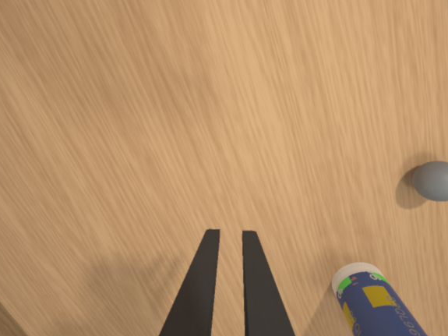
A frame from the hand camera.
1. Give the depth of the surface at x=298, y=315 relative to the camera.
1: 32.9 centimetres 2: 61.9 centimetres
1
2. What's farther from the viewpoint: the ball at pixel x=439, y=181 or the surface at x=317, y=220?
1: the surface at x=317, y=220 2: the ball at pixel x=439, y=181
1
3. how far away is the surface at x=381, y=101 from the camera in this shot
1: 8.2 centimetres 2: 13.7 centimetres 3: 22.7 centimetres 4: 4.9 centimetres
3
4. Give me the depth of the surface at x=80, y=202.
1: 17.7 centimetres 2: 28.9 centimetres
2
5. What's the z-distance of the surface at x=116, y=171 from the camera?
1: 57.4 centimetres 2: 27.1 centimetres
2
